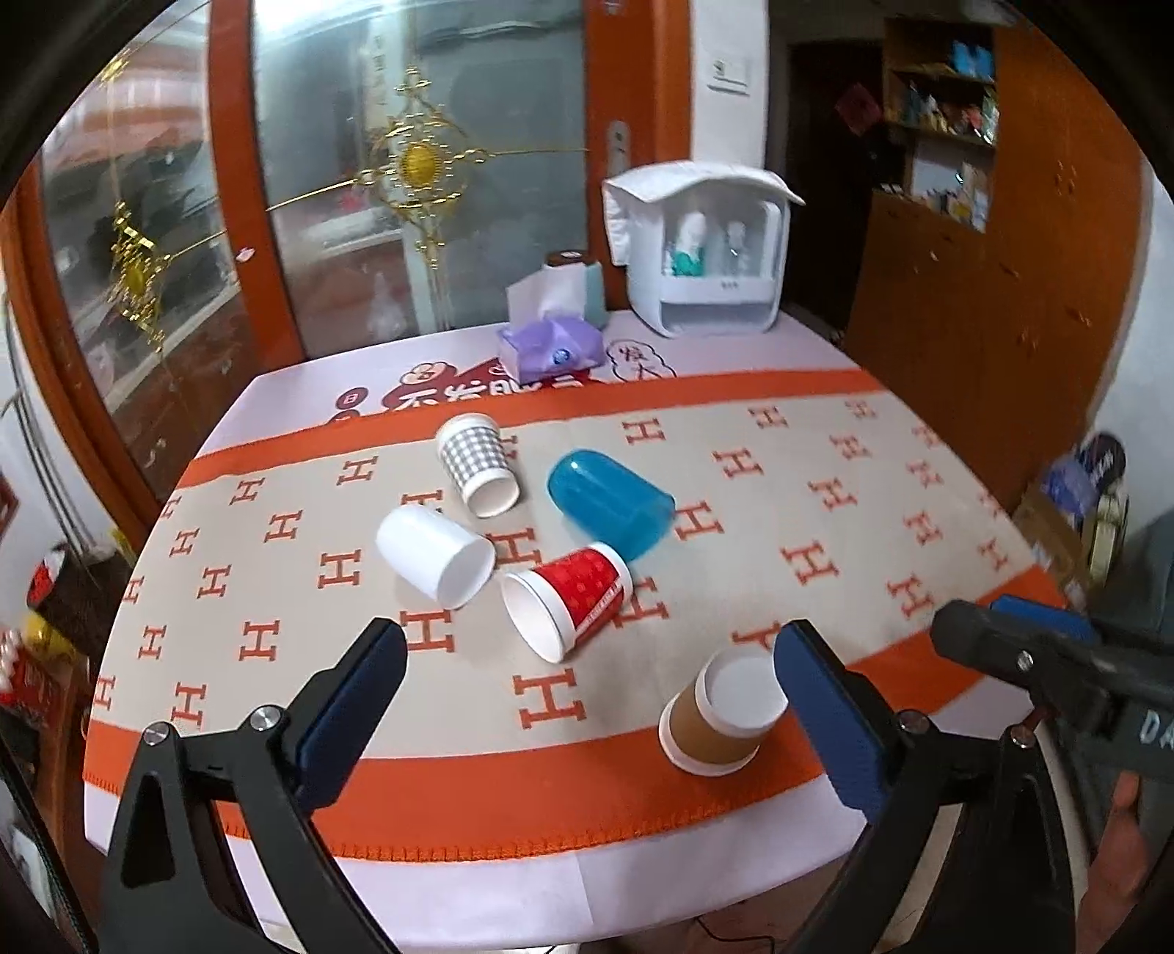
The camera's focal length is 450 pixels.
Prompt: To pass between the brown paper cup seen at <723, 716> and the checked cup seen at <478, 463> without going around either, which side of the brown paper cup seen at <723, 716> should the fingers skim past, left or right?
(1) right
(2) left
Response: 2

Prompt: Is the arm less likely to bump nearby things while moving the white storage box seen at <705, 257> than while moving the blue plastic cup seen at <613, 507>?
(1) yes
(2) no
Response: 2

